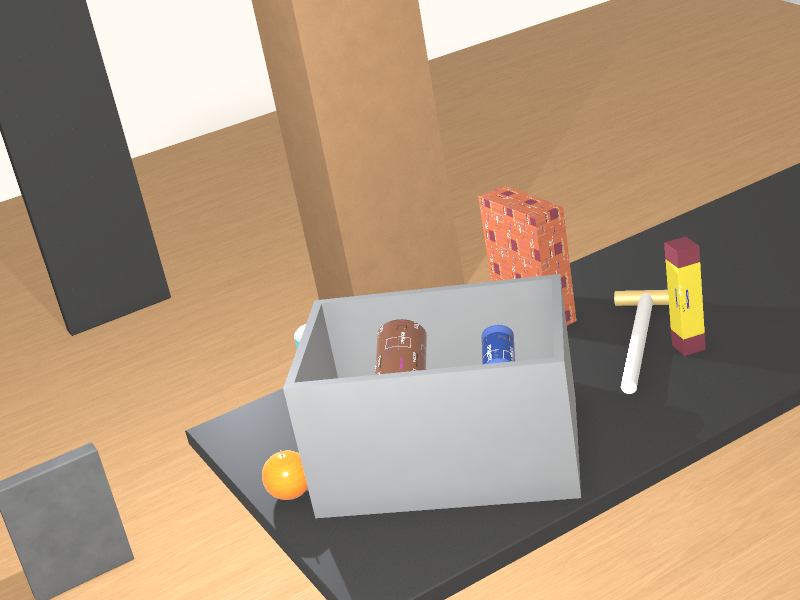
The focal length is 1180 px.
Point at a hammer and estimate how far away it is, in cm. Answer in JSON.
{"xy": [638, 330], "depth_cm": 196.6}
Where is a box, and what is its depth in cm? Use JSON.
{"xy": [685, 295], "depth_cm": 187.0}
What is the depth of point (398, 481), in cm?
165.0
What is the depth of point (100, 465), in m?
2.86
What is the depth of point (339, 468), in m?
1.65
